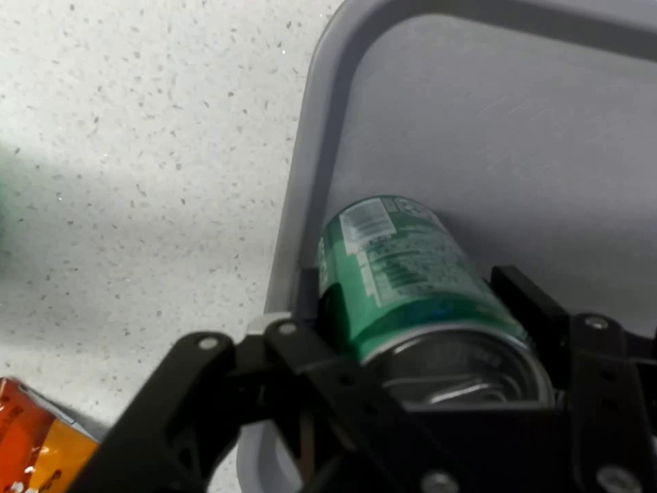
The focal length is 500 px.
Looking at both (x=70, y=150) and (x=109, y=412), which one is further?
(x=109, y=412)

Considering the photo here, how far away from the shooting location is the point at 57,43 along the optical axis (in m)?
0.213

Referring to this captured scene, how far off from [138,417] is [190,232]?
0.524 feet

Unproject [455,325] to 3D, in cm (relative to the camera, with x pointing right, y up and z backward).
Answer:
(3.1, -1.9, -12.2)

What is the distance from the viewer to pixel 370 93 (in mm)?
224

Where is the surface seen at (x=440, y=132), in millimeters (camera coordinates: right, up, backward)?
(51, 53, -232)

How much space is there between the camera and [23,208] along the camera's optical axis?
23.4 centimetres

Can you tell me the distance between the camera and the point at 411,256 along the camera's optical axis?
150 millimetres

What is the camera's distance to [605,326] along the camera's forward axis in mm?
120

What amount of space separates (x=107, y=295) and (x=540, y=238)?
0.219 meters

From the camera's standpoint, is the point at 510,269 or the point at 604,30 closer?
the point at 510,269

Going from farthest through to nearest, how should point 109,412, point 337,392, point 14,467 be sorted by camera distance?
1. point 109,412
2. point 14,467
3. point 337,392

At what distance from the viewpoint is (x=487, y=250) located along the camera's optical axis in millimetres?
252

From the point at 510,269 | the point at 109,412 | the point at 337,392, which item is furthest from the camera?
the point at 109,412

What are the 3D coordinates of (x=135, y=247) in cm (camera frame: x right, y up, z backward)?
(-9.5, 0.0, -24.3)

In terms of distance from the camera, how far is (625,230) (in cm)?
25.2

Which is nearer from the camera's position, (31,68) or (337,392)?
(337,392)

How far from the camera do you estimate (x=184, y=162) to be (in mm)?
232

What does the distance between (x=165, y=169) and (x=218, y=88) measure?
45mm

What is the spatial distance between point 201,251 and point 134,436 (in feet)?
0.542

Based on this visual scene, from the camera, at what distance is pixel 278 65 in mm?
221

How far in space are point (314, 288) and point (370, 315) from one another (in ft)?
0.096

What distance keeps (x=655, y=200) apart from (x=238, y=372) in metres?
0.231
